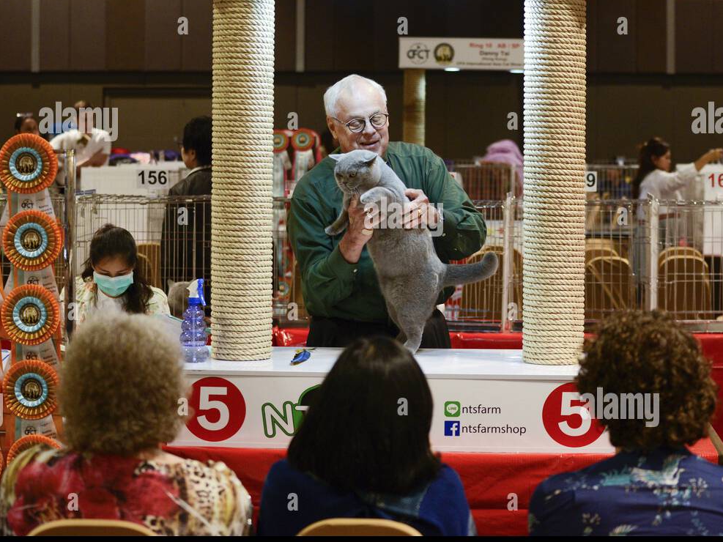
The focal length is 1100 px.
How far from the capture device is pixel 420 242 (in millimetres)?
3005

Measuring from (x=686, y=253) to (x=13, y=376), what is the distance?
3.65 metres

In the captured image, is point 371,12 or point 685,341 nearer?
point 685,341

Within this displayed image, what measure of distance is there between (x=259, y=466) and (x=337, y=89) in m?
1.10

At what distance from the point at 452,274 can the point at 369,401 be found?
4.19ft

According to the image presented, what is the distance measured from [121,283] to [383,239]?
114 centimetres

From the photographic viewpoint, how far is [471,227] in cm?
316

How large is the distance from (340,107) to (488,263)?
61cm

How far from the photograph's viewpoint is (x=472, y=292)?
5501 millimetres

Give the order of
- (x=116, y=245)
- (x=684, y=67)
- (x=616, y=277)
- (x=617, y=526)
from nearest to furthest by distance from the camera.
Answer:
(x=617, y=526) < (x=116, y=245) < (x=616, y=277) < (x=684, y=67)

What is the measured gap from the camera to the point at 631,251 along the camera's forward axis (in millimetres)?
5025

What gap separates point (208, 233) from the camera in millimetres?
4977

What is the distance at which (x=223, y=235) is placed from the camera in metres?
3.23

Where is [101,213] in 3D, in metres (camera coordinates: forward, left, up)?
(6.76, 1.59, 0.35)

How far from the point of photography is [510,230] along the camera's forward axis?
485cm

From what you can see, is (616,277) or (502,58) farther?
(502,58)

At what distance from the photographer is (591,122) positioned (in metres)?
13.0

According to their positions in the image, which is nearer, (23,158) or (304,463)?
(304,463)

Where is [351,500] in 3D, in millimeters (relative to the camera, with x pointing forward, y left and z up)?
(1899, 17, -395)

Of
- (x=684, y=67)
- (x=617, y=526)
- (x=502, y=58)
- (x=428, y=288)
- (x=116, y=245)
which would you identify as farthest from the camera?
(x=684, y=67)

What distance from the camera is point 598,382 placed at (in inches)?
78.8

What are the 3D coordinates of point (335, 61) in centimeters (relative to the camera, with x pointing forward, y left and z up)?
(1299, 31, 249)

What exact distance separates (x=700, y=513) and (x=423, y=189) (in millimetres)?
1651
